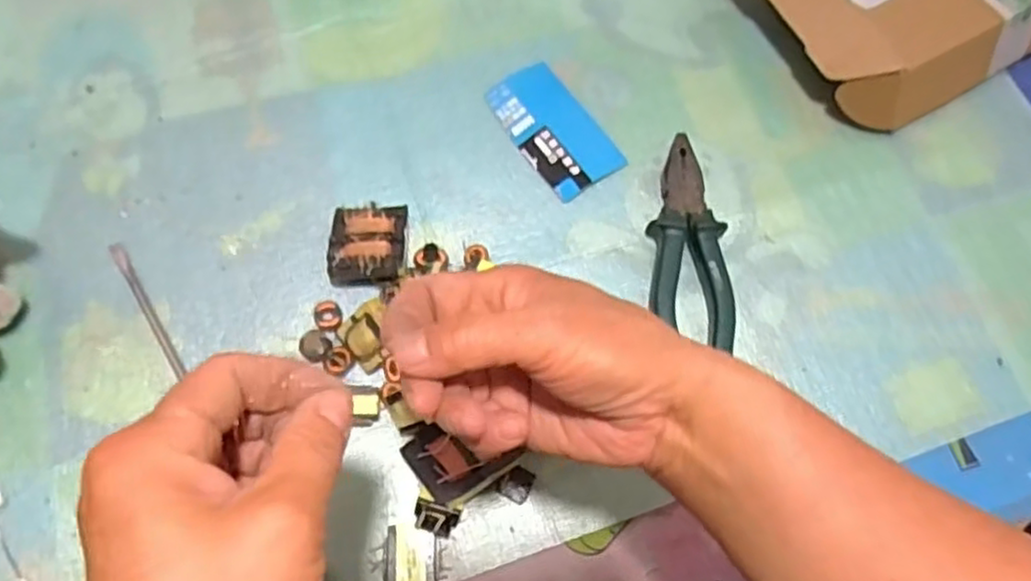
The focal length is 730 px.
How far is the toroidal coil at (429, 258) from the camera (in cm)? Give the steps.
Endpoints: (413, 259), (448, 259)
Physical span: about 2.5 cm
Apparent span = 448 - 413 = 35 px
Depth = focal length * physical span / apparent span = 730 * 2.5 / 35 = 52.1 cm
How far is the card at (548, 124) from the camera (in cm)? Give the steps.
Endpoints: (506, 77), (596, 182)
Physical span: about 10.2 cm
Apparent span = sqrt((596 - 506)^2 + (182 - 77)^2) = 138 px
Depth = focal length * physical span / apparent span = 730 * 10.2 / 138 = 54.0 cm
